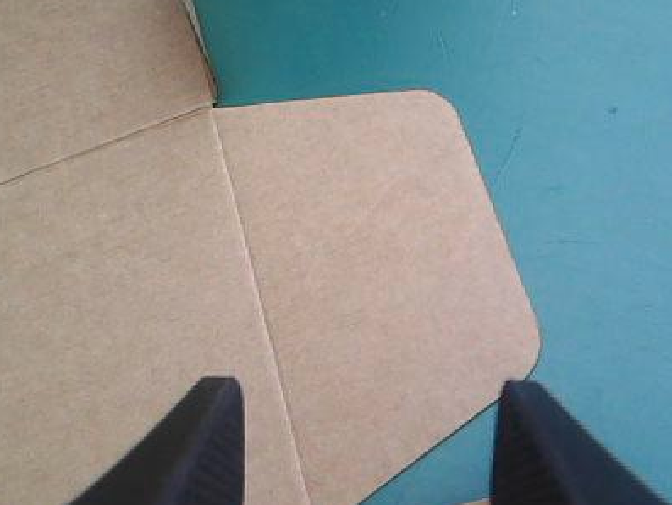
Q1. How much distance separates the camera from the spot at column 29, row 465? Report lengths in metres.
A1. 0.329 metres

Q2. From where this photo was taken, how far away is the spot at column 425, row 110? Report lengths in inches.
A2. 13.1 inches

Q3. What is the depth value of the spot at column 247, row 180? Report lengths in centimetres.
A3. 34.2 centimetres

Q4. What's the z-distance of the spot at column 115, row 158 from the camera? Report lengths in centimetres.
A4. 35.9 centimetres

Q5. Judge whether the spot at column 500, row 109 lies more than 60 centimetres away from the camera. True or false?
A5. false

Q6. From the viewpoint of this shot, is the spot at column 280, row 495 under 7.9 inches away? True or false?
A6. false

